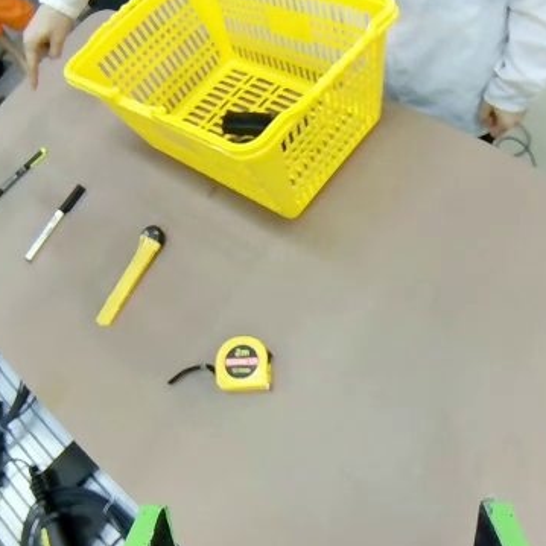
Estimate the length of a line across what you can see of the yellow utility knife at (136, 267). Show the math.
True size ≈ 14.1 cm
Opposite edges: (106, 325), (158, 226)
Apparent size = √((158 - 106)² + (325 - 226)²) = 112 px
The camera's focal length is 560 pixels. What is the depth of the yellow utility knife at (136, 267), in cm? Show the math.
Depth = focal length · true size / apparent size = 560 · 14.1 / 112 = 70.5 cm
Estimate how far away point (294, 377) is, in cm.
59.5
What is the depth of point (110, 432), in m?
0.621
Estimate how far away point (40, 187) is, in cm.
78.5
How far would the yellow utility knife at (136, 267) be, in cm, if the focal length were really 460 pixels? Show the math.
Depth = focal length · true size / apparent size = 460 · 14.1 / 112 = 57.9 cm
